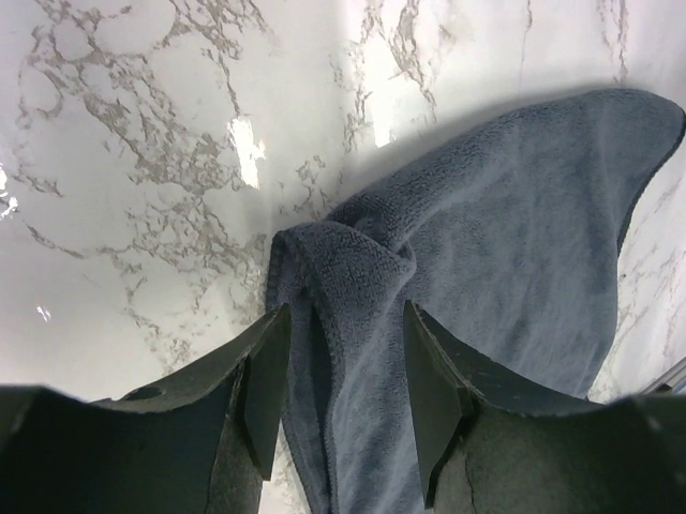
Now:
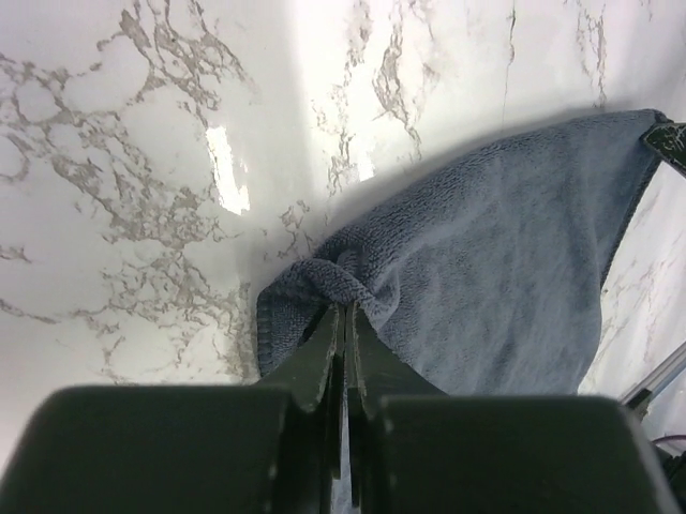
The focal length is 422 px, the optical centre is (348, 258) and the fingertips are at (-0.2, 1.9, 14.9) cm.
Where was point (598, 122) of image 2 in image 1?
[614, 97]
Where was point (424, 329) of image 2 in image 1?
[436, 296]
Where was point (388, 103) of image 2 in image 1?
[404, 63]
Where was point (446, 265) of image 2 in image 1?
[459, 232]
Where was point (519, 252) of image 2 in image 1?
[533, 225]
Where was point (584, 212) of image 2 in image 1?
[603, 189]
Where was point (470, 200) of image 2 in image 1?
[487, 168]
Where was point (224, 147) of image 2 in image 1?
[244, 96]
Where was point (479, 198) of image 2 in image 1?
[496, 166]
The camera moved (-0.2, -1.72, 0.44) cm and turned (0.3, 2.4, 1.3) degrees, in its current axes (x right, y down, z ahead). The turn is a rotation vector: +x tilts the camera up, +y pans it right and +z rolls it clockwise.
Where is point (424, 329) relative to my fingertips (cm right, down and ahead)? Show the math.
In image 1: (436, 296)
Lens distortion: small
With the camera's turn undone = (436, 296) rotated by (-0.3, -2.4, -1.3) degrees = (419, 296)
Disparity in y = 296 - 329 = -33 px
Pixels from centre = 296 - 258 = 38 px
Depth = (focal length · move down - pixels from centre · move ahead) / disparity = (422 · (-1.72) - 38 · 0.44) / (-33) = (-725.84 - 16.72) / (-33) = -742.56 / (-33) = 22.5 cm
Right of the camera = (x - centre x) · depth / focal length = (424 - 348) · 22.5 / 422 = 4.1 cm
Down from the camera = (y - centre y) · depth / focal length = (329 - 258) · 22.5 / 422 = 3.8 cm
Offset = (right, down, depth) - fingertips = (4.1, 3.8, 22.5) - (-0.2, 1.9, 14.9) = (4.3, 1.9, 7.6) cm
Between the fingers? no
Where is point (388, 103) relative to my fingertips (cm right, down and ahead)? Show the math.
In image 1: (404, 63)
Lens distortion: small
With the camera's turn undone = (404, 63) rotated by (-0.3, -2.4, -1.3) degrees = (382, 66)
Disparity in y = 66 - 103 = -37 px
Pixels from centre = 66 - 258 = -192 px
Depth = (focal length · move down - pixels from centre · move ahead) / disparity = (422 · (-1.72) - (-192) · 0.44) / (-37) = (-725.84 - (-84.48)) / (-37) = -641.36 / (-37) = 17.3 cm
Right of the camera = (x - centre x) · depth / focal length = (388 - 348) · 17.3 / 422 = 1.6 cm
Down from the camera = (y - centre y) · depth / focal length = (103 - 258) · 17.3 / 422 = -6.4 cm
Offset = (right, down, depth) - fingertips = (1.6, -6.4, 17.3) - (-0.2, 1.9, 14.9) = (1.8, -8.3, 2.4) cm
Between the fingers? no
